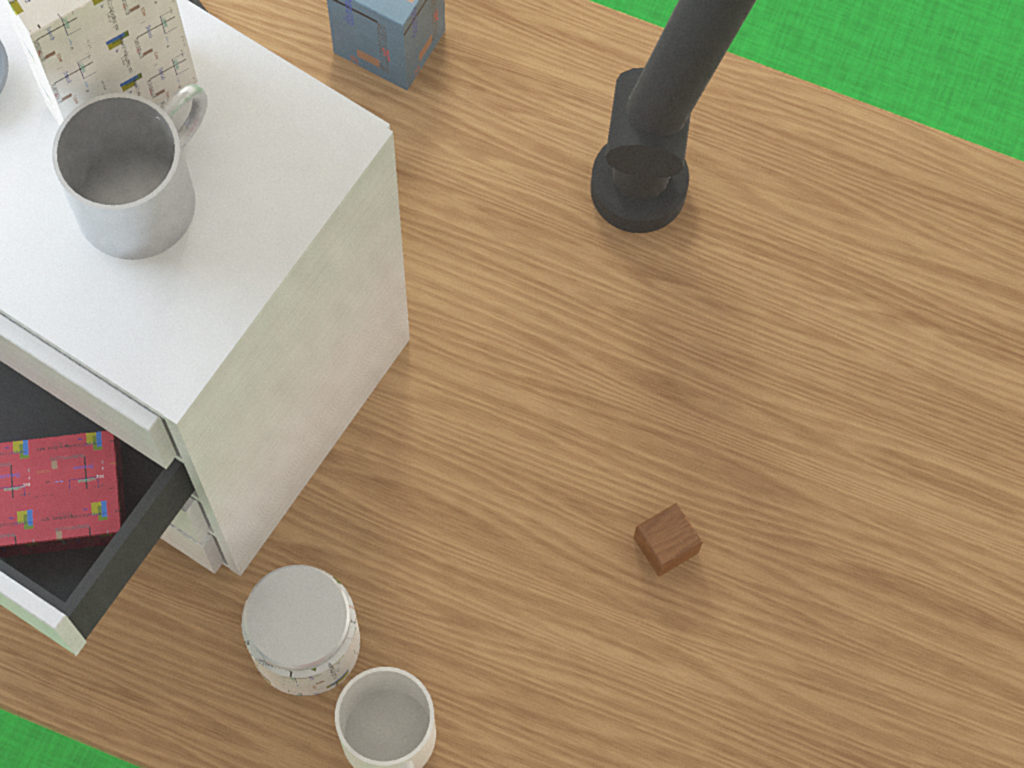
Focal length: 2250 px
Estimate the camera's range to the cube seen at (667, 539). Measure in meters.
about 1.81 meters
what depth is the jar seen at (301, 630) at
Measure in meters.
about 1.72 meters
Taking 1 meter as the threshold, is the spot at pixel (563, 24) beyond it from the camera? (Y/N)
Y
From the camera, how far is the spot at pixel (686, 528)? Measure in meters.
about 1.81 meters
I need to know which is nearer the camera, the mug seen at (128, 167) or the spot at pixel (917, 433).
the mug seen at (128, 167)
Do you think the spot at pixel (539, 386) or the spot at pixel (297, 262) is closer to the camera?
the spot at pixel (297, 262)
Camera distance of the spot at pixel (407, 333)? Measure in meters.
about 1.88 meters
Tell me the distance from the viewpoint to the spot at pixel (410, 24). Measure in meters.
about 1.88 meters
